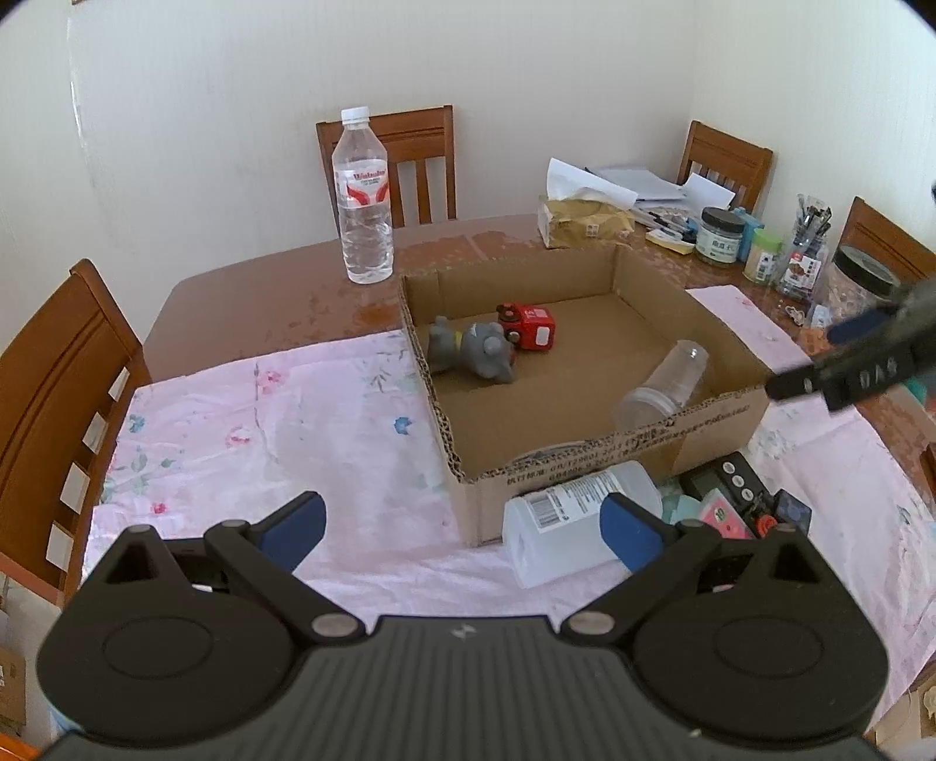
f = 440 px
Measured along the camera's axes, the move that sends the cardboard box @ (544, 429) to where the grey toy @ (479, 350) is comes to 4.9 cm to the left, 6.1 cm up and 1.9 cm forward.
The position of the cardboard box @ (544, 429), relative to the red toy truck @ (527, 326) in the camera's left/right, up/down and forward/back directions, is 0.5 cm to the right, 8.6 cm down and 5.0 cm back.
